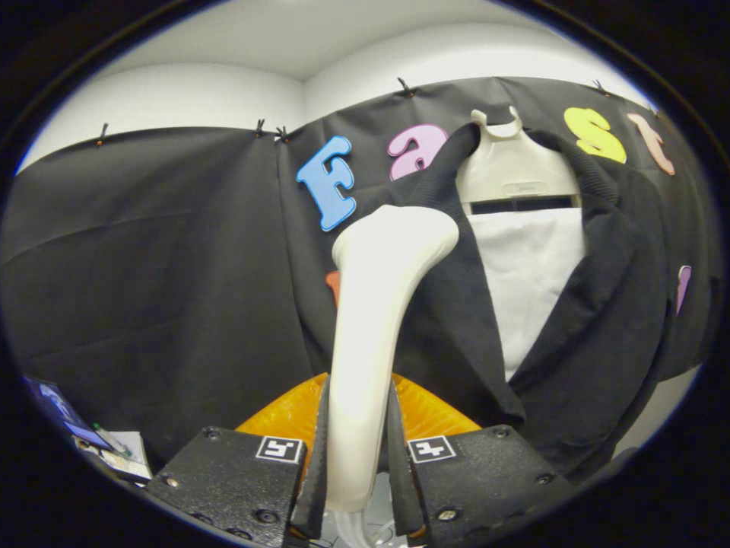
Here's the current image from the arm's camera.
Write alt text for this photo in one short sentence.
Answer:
A gripper holds a curved cream-colored object in front of a hanging dark jacket and a black backdrop with colorful letters.
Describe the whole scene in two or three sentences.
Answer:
A gripper with two black jaws holds a long, curved, cream-colored object upright in front of the camera. Behind it, a dark jacket with a white panel at its open front hangs on a pale hanger or stand. Black fabric covers the walls, decorated with colorful letters.
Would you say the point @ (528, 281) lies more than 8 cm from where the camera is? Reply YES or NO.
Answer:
YES
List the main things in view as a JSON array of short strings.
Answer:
["gripper jaws with black-and-white markers", "curved cream-colored object", "dark jacket", "pale hanger or stand", "white panel", "black fabric backdrop", "colorful letters", "clips"]
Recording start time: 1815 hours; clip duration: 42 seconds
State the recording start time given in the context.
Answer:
1815 hours
